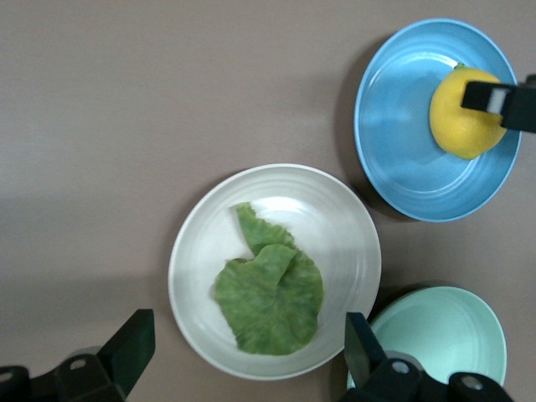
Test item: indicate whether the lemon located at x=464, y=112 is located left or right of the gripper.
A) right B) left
A)

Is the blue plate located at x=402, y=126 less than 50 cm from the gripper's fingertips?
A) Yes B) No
A)

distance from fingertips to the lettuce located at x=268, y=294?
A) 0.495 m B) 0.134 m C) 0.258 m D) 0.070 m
B)

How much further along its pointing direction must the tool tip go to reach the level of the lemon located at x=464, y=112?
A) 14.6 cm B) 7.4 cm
A)

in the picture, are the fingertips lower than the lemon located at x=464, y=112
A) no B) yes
B)

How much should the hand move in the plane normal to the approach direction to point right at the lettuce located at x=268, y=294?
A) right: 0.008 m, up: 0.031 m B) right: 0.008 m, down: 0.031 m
B)

